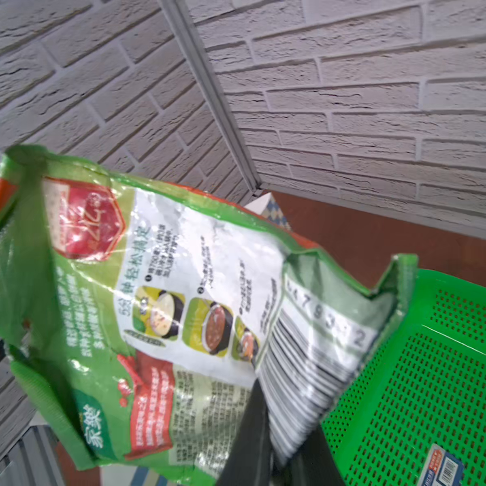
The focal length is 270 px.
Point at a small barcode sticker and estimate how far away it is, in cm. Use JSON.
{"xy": [443, 470], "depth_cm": 32.5}
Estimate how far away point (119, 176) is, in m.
0.094
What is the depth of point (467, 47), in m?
0.340
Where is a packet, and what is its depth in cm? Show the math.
Location: (151, 297)
Opposite edges: (133, 463), (213, 197)
Size in the image = sqrt((213 - 133)^2 + (463 - 197)^2) = 278 px
Real size ≈ 10.3 cm
Depth = focal length * real size / size in the image = 270 * 10.3 / 278 = 10.0 cm
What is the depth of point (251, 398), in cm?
6.9
